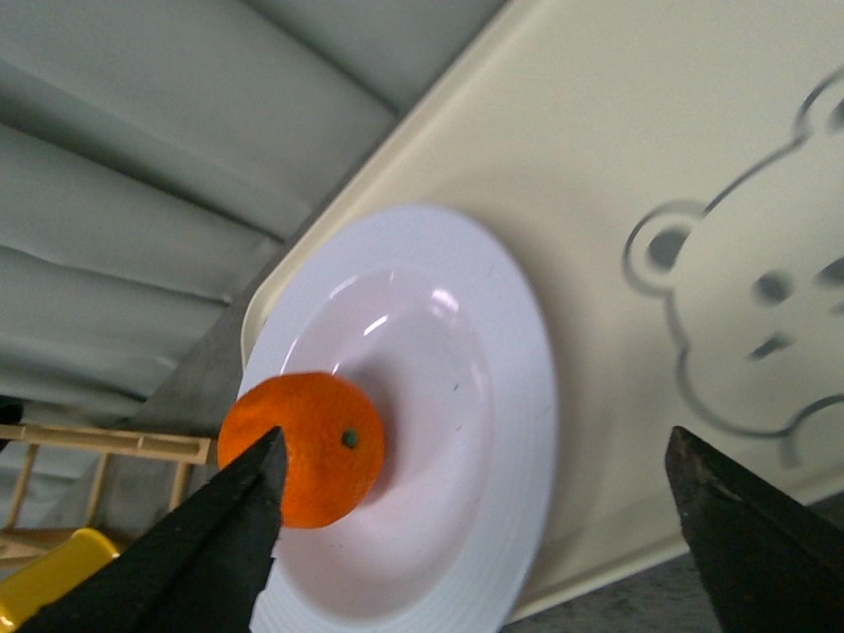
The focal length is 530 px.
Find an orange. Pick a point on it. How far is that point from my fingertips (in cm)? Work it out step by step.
Where the fingertips would meet: pixel (464, 441), depth: about 10.0 cm
Orange: pixel (330, 421), depth: about 22.8 cm
Ahead = object depth - fingertip depth = 22.8 - 10.0 = 12.8 cm
Right of the fingertips: about -4.8 cm
Down from the fingertips: about 2.0 cm
Distance = sqrt(ahead^2 + right^2 + down^2) = sqrt(12.8^2 + (-4.8)^2 + 2.0^2) = 13.8 cm
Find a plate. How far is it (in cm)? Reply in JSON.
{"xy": [412, 306], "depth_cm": 27.6}
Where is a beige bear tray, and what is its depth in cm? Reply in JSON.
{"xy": [646, 148], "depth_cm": 20.0}
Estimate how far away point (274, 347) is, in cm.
32.8
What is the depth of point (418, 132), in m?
0.314
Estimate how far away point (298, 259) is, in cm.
37.7
